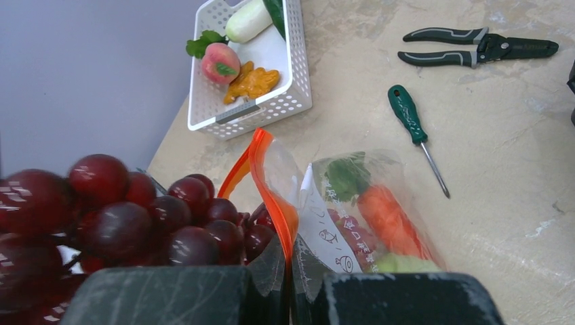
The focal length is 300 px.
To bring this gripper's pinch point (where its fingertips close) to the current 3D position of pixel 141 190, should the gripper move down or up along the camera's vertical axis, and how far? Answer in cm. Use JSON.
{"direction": "up", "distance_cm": 2.6}

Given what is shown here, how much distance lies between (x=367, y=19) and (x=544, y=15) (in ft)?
0.752

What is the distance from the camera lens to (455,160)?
1.149ft

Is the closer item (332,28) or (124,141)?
(332,28)

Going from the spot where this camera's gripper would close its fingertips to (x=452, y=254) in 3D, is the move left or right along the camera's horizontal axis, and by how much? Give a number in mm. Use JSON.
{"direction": "right", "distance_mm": 180}

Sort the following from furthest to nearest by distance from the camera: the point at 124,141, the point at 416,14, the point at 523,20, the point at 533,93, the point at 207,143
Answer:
the point at 124,141
the point at 207,143
the point at 416,14
the point at 523,20
the point at 533,93

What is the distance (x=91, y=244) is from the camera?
3.80 inches

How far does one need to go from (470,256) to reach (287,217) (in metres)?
0.285

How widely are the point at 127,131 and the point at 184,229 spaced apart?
631 mm

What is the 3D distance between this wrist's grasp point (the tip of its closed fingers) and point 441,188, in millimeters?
272

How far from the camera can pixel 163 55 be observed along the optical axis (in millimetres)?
634

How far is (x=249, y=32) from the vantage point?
57.8 centimetres

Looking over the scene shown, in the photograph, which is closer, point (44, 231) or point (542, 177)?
point (44, 231)

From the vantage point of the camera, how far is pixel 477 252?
0.313 metres

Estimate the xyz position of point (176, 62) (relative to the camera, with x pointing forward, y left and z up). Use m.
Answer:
(0.659, 0.261, 0.233)

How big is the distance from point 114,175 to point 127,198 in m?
0.010

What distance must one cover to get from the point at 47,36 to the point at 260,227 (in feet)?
1.907

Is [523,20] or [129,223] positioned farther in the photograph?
[523,20]

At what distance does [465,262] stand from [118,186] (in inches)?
13.40

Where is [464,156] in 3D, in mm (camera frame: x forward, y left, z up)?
(346, -204, 11)

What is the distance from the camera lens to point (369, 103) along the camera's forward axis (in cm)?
43.2

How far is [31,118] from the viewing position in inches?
20.25

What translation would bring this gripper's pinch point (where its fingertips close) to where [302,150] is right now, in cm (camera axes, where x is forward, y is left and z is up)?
(32.3, -1.8, 6.1)

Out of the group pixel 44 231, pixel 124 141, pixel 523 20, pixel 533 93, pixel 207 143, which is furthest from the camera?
pixel 124 141

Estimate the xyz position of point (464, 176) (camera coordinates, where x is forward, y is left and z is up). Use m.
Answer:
(0.340, -0.200, -0.012)

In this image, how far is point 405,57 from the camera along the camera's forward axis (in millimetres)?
414

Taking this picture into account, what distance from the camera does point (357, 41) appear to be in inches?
18.78
